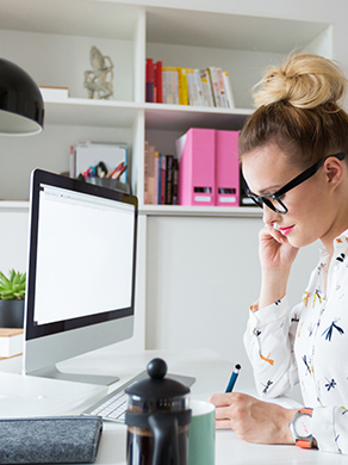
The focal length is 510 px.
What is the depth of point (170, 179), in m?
2.250
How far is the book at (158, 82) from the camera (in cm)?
226.6
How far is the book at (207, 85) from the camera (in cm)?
231.4
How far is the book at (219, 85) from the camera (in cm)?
232.6
